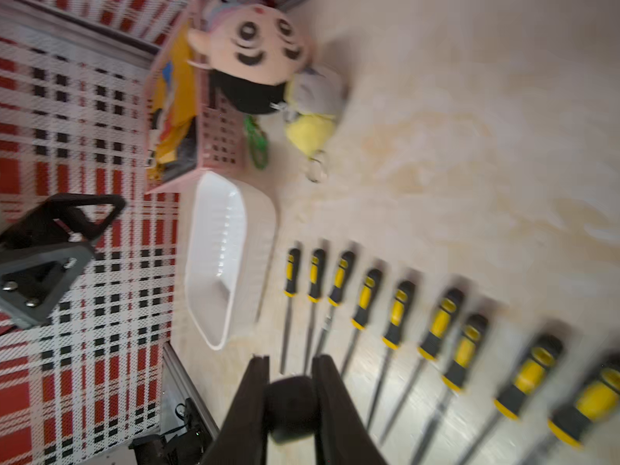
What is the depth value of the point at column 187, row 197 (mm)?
I'd say 630 millimeters.
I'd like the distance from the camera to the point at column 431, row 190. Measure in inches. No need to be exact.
Approximately 9 inches.
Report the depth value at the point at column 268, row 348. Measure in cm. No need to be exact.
Around 41 centimeters.
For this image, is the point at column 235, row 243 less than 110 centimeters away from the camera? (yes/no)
yes
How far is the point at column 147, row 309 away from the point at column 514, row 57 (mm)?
Looks like 880 millimeters.
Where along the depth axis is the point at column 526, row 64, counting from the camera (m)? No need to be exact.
Around 0.19 meters.
